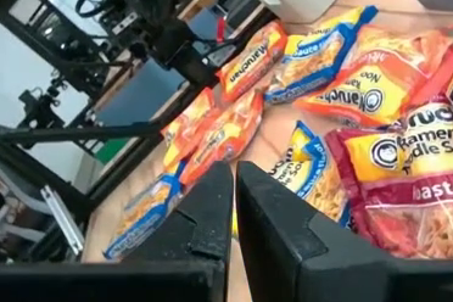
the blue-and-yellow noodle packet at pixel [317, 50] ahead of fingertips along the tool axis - 36.4 centimetres
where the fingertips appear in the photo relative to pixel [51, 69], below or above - Below
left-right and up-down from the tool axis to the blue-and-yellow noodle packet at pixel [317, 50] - Right 12.2 centimetres and down 3.5 centimetres
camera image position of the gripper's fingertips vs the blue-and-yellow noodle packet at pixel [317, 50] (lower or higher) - Lower
